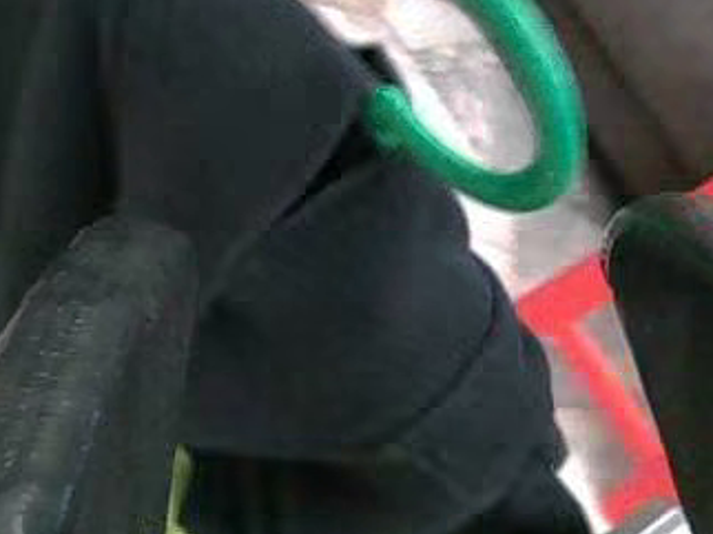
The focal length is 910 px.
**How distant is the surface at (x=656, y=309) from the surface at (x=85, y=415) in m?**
A straight line from the surface at (x=85, y=415) to the surface at (x=656, y=309) would be 0.060 metres long.

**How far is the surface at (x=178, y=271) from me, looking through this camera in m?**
The surface at (x=178, y=271) sits 0.087 metres from the camera.

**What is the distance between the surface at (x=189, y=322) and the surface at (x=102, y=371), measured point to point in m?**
The Euclidean distance from the surface at (x=189, y=322) to the surface at (x=102, y=371) measures 0.027 metres.

